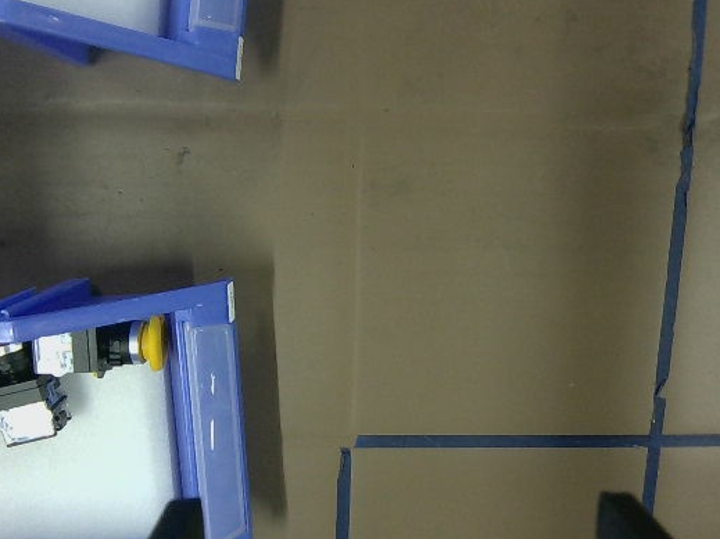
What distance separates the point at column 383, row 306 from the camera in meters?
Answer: 0.46
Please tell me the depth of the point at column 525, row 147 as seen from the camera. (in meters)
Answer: 0.45
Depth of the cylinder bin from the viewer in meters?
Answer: Can't see any cylinder bin.
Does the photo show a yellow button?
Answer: Yes.
